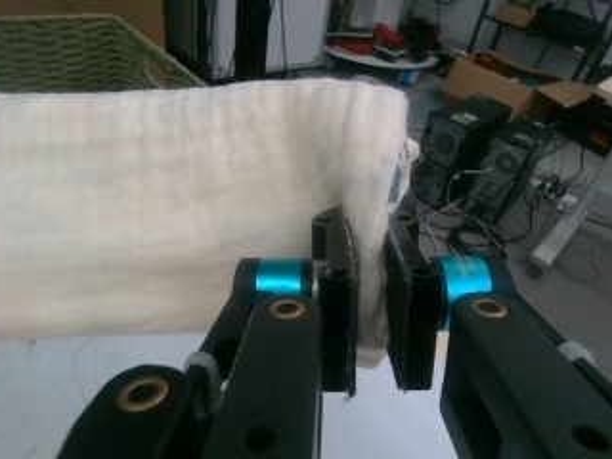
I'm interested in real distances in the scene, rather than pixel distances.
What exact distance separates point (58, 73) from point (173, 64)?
19.7cm

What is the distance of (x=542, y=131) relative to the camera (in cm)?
158.2

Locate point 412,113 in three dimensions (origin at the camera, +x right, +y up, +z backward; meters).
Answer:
(0.632, 0.688, -2.448)

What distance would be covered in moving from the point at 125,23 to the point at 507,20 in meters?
2.744

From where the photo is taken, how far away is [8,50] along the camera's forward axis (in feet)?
1.580

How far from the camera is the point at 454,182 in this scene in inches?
63.56

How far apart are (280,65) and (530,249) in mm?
1594

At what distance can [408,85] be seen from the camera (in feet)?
9.114

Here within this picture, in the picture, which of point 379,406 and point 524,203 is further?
point 524,203

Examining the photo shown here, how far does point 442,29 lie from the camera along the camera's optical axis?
3092 millimetres

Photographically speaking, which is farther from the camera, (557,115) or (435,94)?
(435,94)

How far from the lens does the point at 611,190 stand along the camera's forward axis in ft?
6.669

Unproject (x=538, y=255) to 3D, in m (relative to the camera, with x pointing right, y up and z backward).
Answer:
(0.819, -0.091, -1.434)

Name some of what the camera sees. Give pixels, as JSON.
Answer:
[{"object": "cloth", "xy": [132, 213]}]

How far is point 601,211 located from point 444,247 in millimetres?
941

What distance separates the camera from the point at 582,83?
2296 mm

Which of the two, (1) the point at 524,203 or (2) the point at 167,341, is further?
(1) the point at 524,203

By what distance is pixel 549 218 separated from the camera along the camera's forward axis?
5.713 ft
